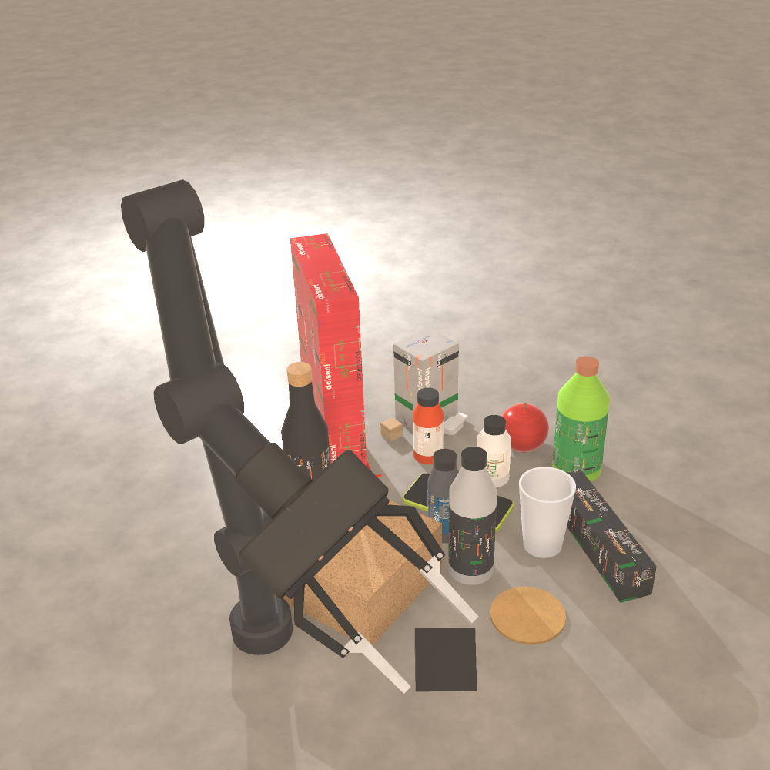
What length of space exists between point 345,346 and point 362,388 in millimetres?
70

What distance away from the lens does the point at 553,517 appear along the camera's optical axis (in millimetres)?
1187

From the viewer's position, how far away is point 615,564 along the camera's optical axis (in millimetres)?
1159

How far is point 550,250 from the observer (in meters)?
1.975

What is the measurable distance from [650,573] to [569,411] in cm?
24.7

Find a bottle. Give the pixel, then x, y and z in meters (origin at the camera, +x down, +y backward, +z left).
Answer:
[472, 520], at (0.158, -1.141, -0.102)

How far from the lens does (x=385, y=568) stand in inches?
43.88

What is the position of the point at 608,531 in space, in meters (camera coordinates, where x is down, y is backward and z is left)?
(0.181, -1.201, -0.276)

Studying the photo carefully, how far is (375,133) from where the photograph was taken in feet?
8.523

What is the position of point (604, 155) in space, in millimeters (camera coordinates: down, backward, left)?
(-568, -2412, -543)

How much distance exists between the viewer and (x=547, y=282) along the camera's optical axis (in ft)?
6.105

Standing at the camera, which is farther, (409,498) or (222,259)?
(222,259)

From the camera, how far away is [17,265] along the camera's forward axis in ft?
6.521

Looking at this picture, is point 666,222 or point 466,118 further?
point 466,118

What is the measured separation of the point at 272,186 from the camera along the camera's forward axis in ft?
7.559

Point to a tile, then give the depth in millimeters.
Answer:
[445, 660], 804 millimeters

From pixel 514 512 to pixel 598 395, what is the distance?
19.2cm

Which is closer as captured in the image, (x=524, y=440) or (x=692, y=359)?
(x=524, y=440)

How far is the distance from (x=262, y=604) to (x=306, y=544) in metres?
0.319
